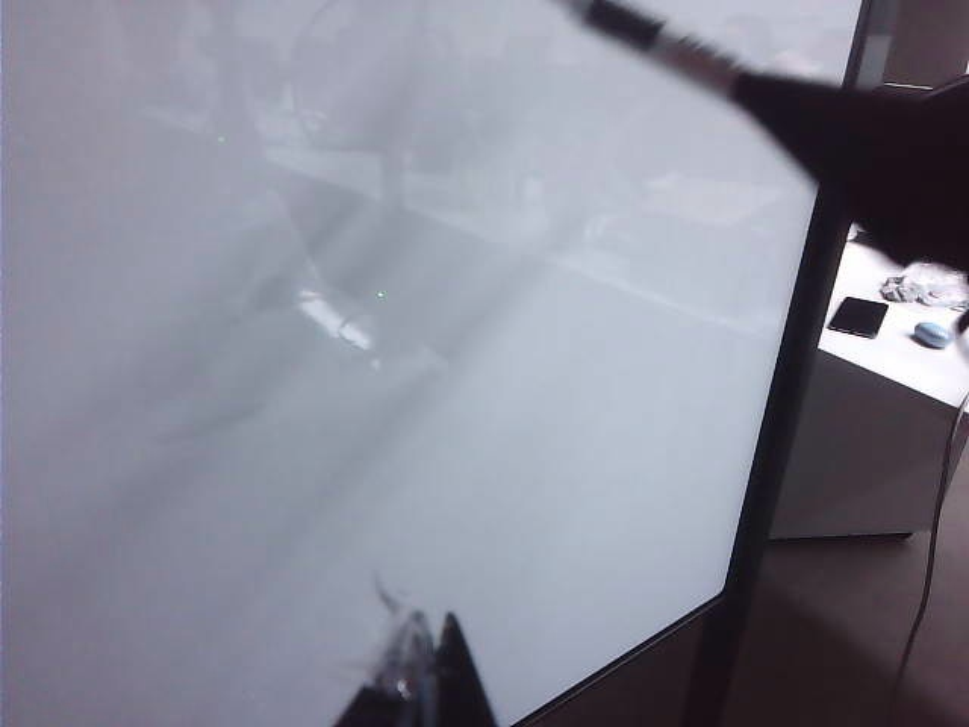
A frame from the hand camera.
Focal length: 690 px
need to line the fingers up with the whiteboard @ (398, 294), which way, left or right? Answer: left
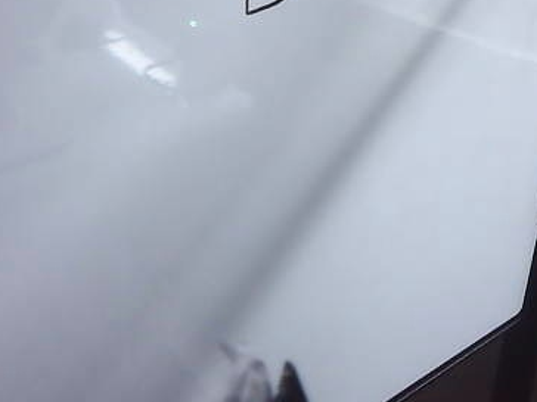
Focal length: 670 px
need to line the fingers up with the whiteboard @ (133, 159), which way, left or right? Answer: left
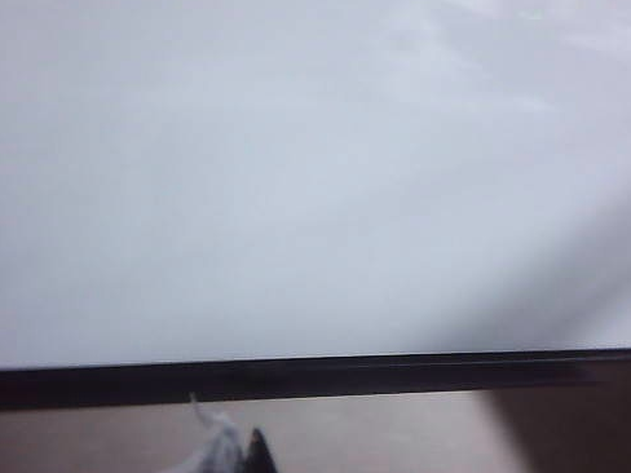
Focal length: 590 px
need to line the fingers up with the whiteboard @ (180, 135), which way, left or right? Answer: left
